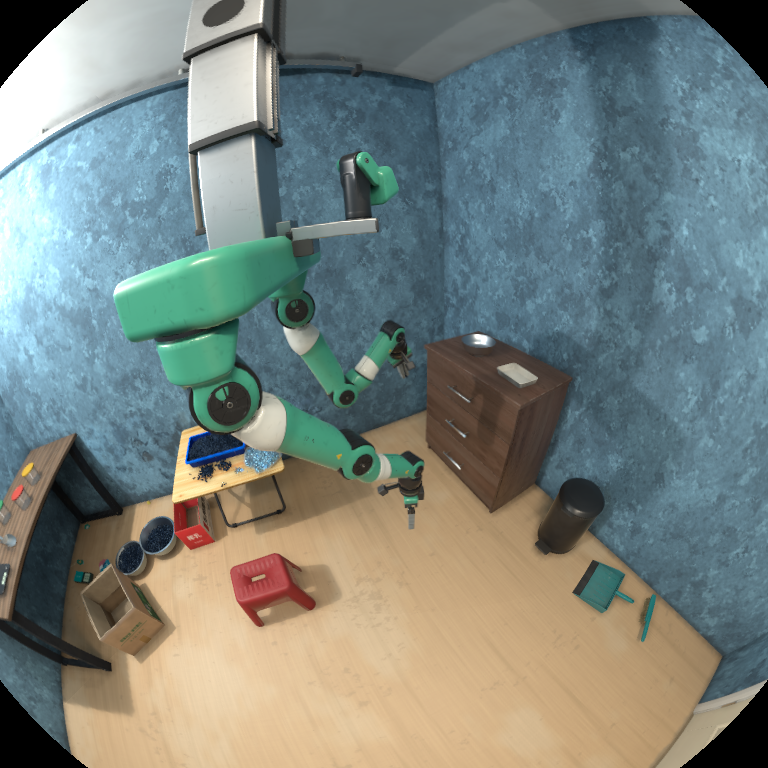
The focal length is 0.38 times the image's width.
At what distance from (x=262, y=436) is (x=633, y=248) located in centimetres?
131.0

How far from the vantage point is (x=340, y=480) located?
1790mm

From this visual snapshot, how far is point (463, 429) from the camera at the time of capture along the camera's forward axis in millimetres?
1496

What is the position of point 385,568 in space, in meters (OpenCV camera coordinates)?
(0.007, 0.916, 1.254)

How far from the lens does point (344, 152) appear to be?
124.4 centimetres

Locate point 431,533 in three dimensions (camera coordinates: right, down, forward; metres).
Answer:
(0.255, 0.802, 1.415)

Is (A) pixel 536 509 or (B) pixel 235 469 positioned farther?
(A) pixel 536 509

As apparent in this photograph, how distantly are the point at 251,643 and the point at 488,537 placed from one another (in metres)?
1.316

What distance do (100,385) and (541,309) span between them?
8.098 ft

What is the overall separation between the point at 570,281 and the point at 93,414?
2.703 meters

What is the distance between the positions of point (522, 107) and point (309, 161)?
112.4 cm

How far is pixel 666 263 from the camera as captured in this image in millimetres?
631

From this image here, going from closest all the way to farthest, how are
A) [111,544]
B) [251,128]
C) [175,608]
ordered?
[251,128] < [175,608] < [111,544]

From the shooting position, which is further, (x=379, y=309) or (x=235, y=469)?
(x=379, y=309)

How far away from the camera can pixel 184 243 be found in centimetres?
111.1

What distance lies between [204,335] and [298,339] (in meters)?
0.444

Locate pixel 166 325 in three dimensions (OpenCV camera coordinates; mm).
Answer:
(-232, -62, 248)

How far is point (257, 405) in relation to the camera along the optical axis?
35.9 cm

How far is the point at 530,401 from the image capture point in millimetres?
1083

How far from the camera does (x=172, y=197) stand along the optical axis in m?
0.967

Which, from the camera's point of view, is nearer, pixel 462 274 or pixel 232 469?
pixel 232 469

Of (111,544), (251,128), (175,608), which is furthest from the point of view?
(111,544)

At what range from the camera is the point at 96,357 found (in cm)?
107.1
